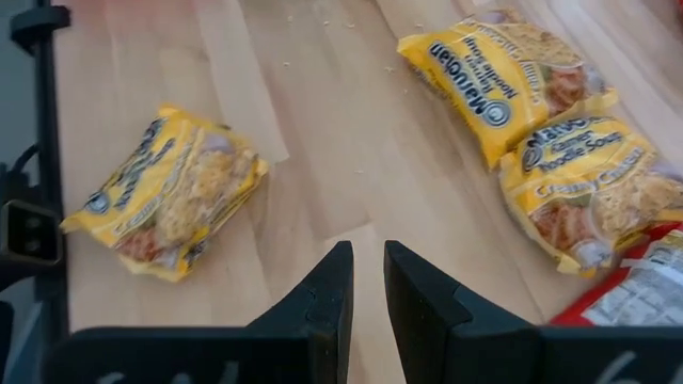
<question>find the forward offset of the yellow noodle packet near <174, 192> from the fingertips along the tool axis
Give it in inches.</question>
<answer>5.6</answer>
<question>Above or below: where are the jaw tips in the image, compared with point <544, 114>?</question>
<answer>Below.</answer>
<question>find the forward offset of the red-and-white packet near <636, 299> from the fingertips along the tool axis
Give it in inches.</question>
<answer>3.6</answer>
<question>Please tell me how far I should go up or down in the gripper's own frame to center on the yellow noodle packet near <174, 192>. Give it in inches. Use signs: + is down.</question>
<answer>+1.2</answer>
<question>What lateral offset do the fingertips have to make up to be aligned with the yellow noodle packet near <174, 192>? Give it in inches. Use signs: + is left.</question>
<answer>+5.2</answer>
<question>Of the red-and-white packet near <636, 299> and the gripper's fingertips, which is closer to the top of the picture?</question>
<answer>The gripper's fingertips.</answer>
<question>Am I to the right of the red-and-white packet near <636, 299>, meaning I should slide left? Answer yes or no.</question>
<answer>No.</answer>
